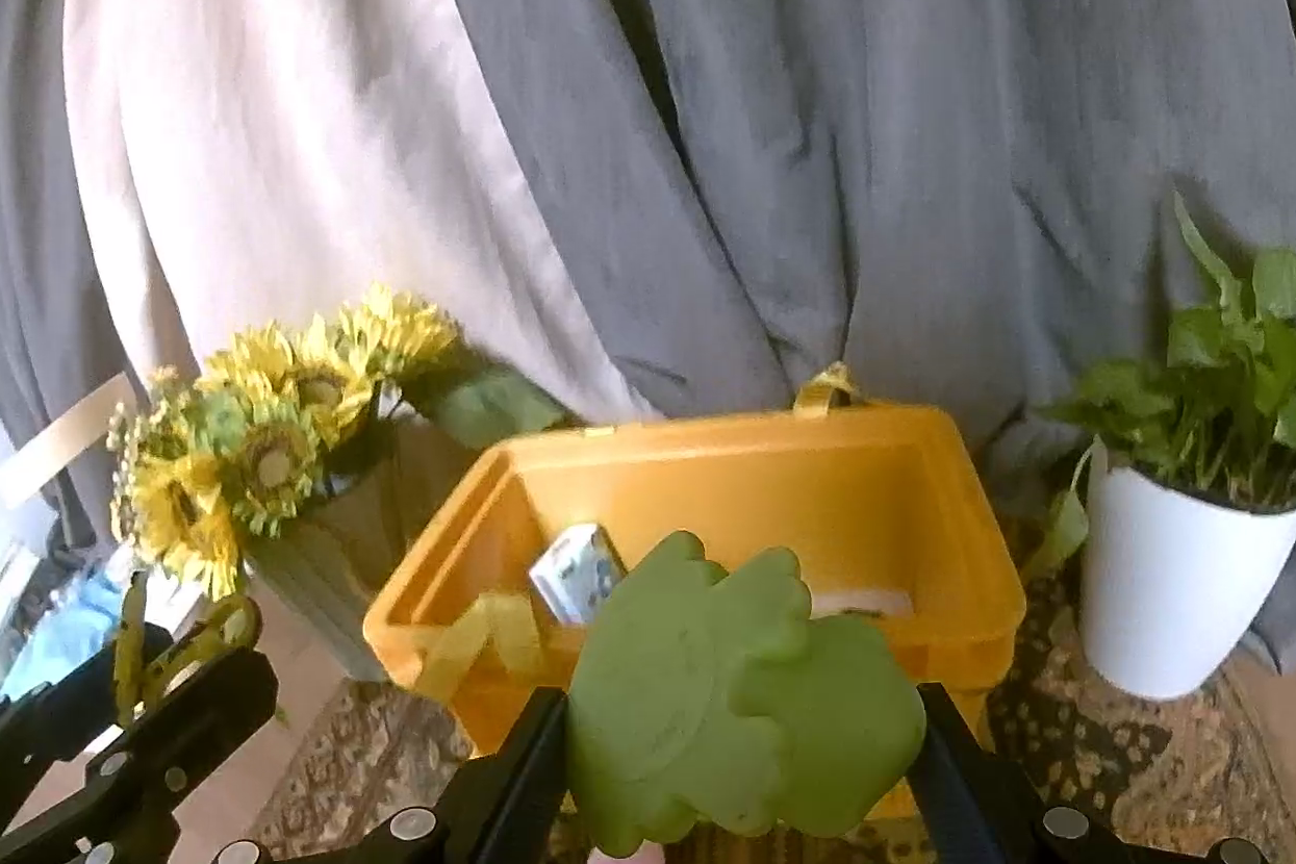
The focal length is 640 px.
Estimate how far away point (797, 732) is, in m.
0.091
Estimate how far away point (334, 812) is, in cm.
33.4
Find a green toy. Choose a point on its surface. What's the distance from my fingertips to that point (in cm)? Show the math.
Where the fingertips would meet: pixel (743, 702), depth ~ 12.9 cm
Green toy: pixel (737, 710), depth ~ 9.0 cm
Ahead = object depth - fingertip depth = 9.0 - 12.9 = -3.9 cm
Right of the fingertips ~ -0.1 cm
Down from the fingertips ~ -1.0 cm
Distance = sqrt(ahead**2 + right**2 + down**2) = sqrt((-3.9)**2 + (-0.1)**2 + (-1.0)**2) = 4.0 cm
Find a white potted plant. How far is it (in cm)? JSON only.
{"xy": [1205, 456], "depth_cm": 28.8}
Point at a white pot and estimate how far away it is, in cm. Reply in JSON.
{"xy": [1176, 574], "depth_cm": 27.5}
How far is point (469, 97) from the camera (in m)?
0.377
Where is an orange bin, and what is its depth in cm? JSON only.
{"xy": [875, 499], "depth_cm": 39.5}
